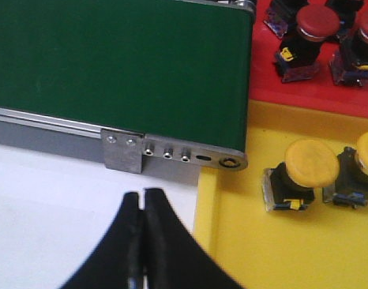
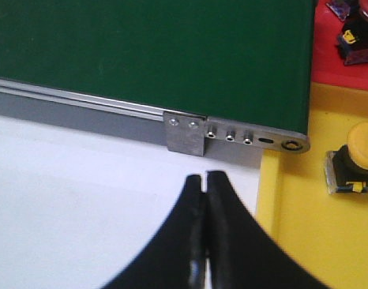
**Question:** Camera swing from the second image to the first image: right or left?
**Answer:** Right.

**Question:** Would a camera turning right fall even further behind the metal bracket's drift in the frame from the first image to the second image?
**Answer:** No.

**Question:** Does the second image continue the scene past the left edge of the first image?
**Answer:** Yes.

